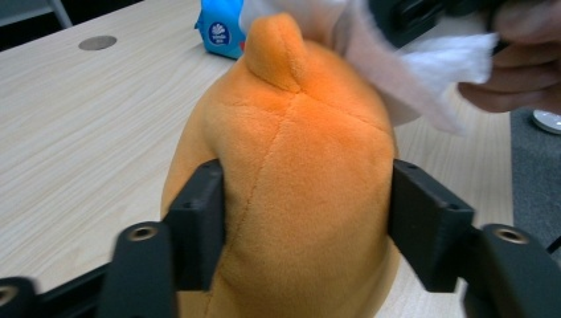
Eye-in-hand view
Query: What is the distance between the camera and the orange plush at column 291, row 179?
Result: Its depth is about 83 millimetres.
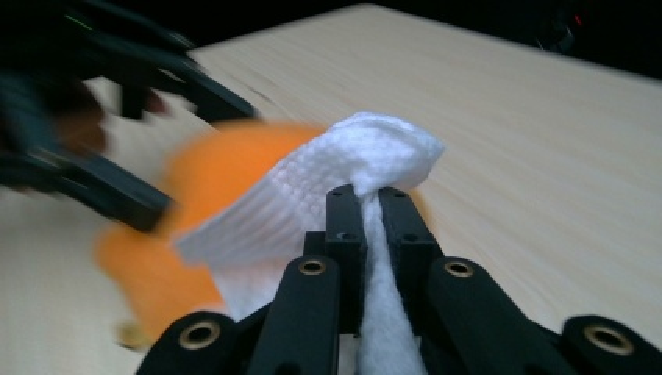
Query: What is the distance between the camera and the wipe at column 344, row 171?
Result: Its depth is about 120 millimetres.
